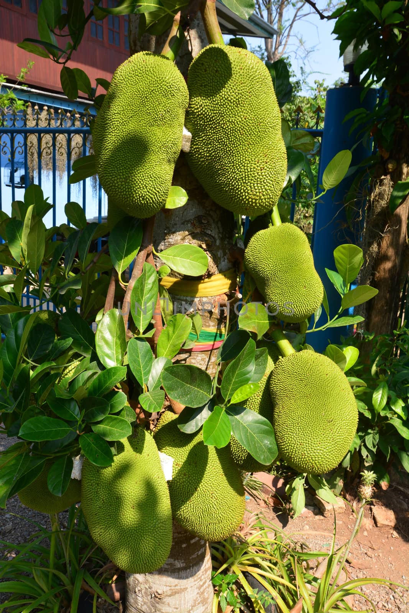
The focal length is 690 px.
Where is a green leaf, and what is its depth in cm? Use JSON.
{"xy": [144, 297], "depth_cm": 163.4}
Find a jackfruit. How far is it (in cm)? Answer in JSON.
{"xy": [235, 130], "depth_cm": 158.8}
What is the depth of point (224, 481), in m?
1.702
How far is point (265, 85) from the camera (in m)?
1.622
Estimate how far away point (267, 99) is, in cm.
162.2
